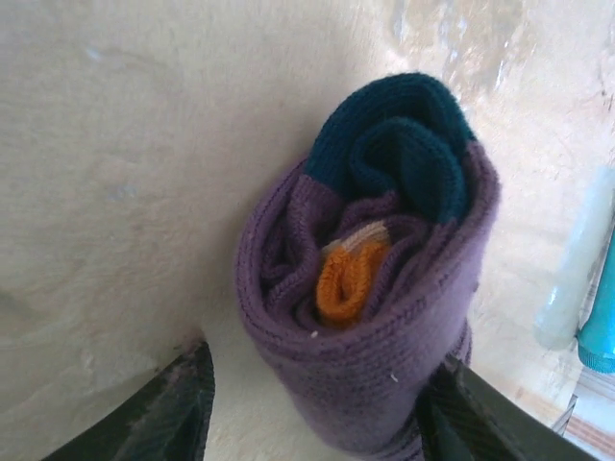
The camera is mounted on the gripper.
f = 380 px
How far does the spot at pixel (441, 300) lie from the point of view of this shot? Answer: roughly 62 mm
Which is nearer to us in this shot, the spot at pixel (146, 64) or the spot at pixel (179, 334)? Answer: the spot at pixel (146, 64)
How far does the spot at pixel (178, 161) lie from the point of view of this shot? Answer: roughly 78 mm
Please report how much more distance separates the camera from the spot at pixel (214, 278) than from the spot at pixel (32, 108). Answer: roughly 32 mm
